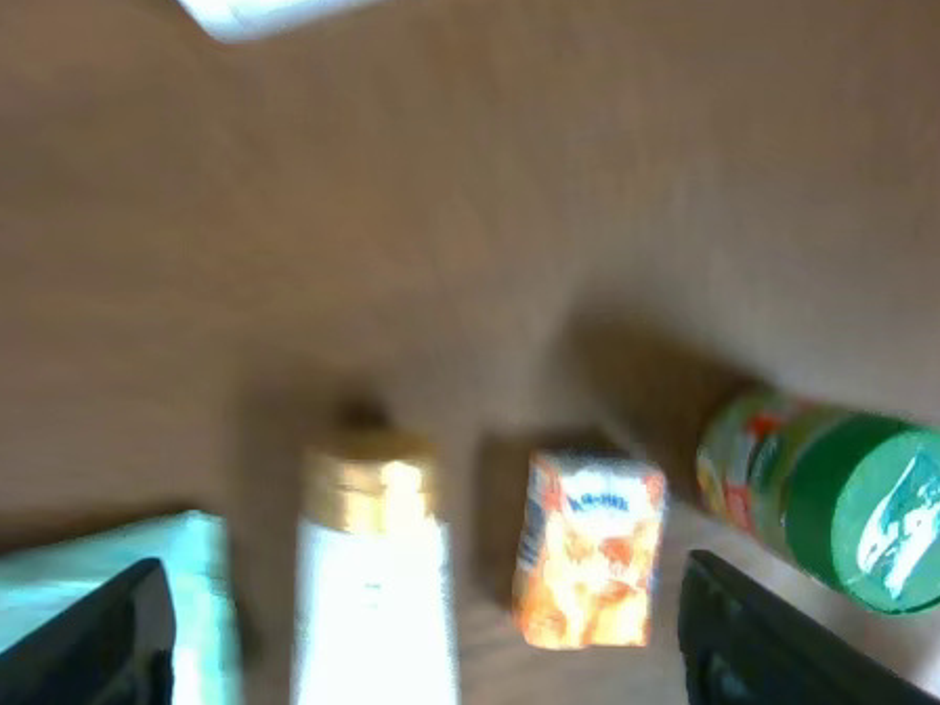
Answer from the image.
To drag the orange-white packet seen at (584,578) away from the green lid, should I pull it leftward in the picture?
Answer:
Yes.
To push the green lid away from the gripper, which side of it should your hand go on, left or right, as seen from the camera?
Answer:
Left.
